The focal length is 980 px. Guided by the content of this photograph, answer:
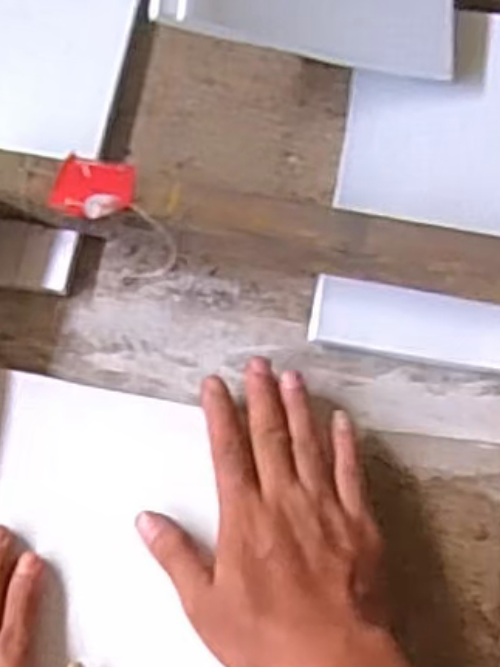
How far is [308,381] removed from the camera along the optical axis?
60.7 centimetres

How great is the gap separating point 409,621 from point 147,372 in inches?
8.12

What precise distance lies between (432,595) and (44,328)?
276 millimetres

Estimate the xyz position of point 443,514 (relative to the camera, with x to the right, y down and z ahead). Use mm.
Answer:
(111, 103, 579)

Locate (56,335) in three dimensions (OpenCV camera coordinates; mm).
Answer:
(-120, 1, 610)

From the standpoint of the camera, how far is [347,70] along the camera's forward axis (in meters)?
0.665

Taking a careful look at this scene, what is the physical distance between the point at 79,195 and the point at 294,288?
0.146 metres

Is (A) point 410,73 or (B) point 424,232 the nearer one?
(B) point 424,232

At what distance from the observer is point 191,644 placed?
1.791 feet

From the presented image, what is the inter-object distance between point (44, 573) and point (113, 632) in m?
0.049

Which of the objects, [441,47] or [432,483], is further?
[441,47]

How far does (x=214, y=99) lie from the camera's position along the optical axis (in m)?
0.672

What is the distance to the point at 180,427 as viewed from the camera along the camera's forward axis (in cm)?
58.8

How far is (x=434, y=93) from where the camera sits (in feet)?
2.188

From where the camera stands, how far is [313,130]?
2.174 ft

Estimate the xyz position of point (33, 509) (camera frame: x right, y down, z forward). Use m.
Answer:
(-0.122, 0.099, 0.565)

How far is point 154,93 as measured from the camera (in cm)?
66.8

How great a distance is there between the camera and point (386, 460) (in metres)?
0.591

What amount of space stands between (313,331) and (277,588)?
6.39 inches

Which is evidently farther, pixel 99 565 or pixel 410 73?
pixel 410 73

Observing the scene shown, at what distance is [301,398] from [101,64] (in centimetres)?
27.1
